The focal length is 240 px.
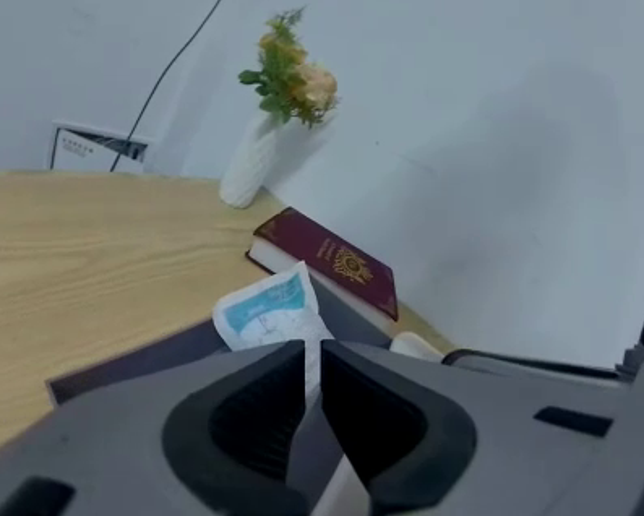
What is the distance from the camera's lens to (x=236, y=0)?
0.488 metres

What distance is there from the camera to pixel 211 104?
2.009 feet

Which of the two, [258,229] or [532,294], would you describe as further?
[532,294]

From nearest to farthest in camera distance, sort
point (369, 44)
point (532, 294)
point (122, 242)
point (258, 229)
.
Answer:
point (122, 242) → point (258, 229) → point (532, 294) → point (369, 44)

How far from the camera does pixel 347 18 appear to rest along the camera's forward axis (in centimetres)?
41.6

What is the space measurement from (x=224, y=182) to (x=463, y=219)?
1.399ft

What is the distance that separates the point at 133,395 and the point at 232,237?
12.17 inches

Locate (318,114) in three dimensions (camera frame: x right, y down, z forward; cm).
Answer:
(-0.4, -24.9, 38.0)

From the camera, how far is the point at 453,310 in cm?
42.7

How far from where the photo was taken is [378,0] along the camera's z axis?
0.376 meters

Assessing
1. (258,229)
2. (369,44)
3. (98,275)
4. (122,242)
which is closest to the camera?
(98,275)

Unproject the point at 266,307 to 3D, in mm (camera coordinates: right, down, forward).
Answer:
(-42, 38, 185)

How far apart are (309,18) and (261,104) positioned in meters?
0.431

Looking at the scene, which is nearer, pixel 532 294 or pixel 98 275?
pixel 98 275

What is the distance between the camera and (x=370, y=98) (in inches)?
17.05

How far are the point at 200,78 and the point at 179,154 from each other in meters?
0.256

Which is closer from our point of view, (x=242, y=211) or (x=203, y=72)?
(x=242, y=211)

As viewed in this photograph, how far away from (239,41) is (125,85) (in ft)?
1.200

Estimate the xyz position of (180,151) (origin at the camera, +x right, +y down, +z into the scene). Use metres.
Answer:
(-0.459, -0.336, 0.673)

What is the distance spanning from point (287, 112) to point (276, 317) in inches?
12.19

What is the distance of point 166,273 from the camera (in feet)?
0.765

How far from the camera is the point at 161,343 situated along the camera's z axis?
0.130 meters

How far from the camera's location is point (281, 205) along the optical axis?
541mm
